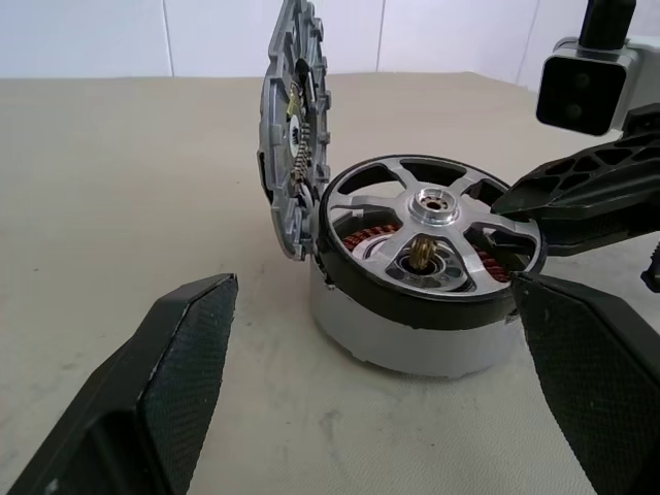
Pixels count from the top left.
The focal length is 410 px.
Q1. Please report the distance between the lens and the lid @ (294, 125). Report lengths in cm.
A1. about 14 cm

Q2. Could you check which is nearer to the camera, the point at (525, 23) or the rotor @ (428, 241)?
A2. the rotor @ (428, 241)

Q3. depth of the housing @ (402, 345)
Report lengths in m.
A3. about 0.15 m

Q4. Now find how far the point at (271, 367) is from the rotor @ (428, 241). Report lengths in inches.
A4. about 3 in

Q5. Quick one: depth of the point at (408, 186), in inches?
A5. about 7 in

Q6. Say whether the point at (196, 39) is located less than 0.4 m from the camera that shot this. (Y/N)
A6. N

